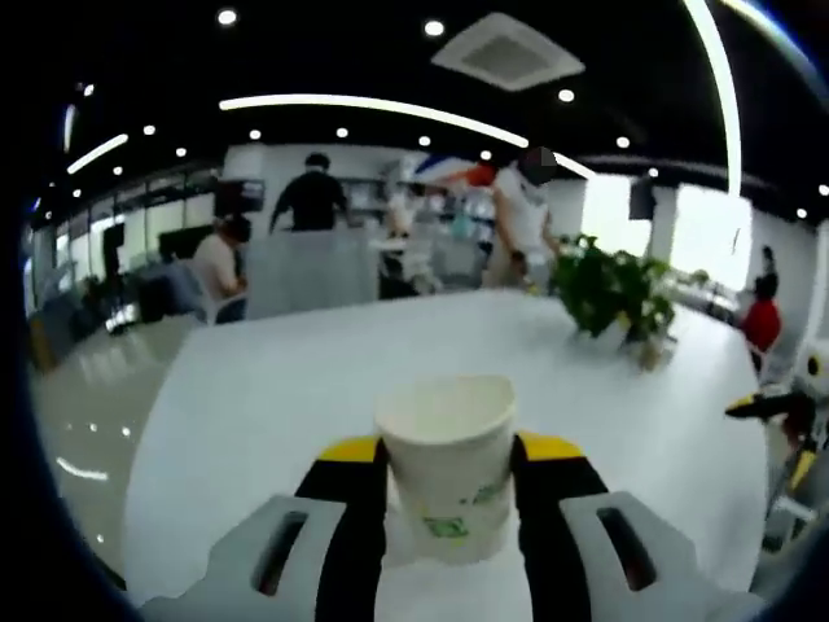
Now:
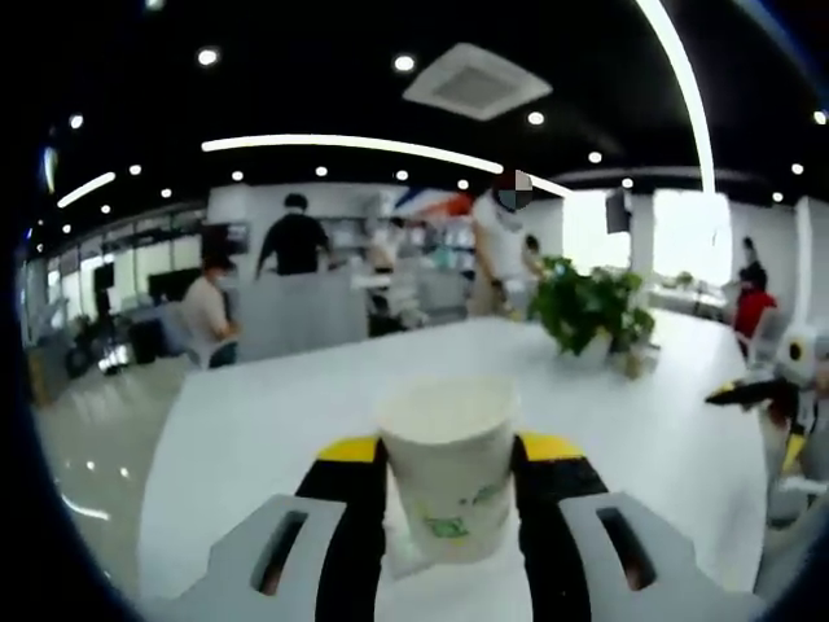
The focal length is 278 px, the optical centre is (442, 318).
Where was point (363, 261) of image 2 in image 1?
[379, 224]
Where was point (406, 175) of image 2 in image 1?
[428, 141]
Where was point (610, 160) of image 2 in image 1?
[638, 147]
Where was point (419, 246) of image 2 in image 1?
[437, 214]
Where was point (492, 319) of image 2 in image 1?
[509, 292]
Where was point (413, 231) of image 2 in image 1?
[433, 198]
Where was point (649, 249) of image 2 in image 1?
[668, 242]
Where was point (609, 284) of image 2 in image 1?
[634, 268]
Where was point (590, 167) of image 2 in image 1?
[616, 152]
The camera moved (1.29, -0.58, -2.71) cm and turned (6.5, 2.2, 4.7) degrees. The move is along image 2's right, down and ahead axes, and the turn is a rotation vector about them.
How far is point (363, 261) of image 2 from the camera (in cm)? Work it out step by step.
Same point in image 1: (379, 224)
Lens distortion: small
Without the rotation = (379, 224) rotated by (-6.5, -2.2, -4.7) degrees = (364, 263)
Parallax in y = 263 - 261 = 2 px, too small to triangulate
Estimated depth ≈ 494.5 cm
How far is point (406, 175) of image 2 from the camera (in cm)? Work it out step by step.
Same point in image 1: (428, 141)
Lens distortion: too large to triangulate
Estimated depth ≈ 503.5 cm
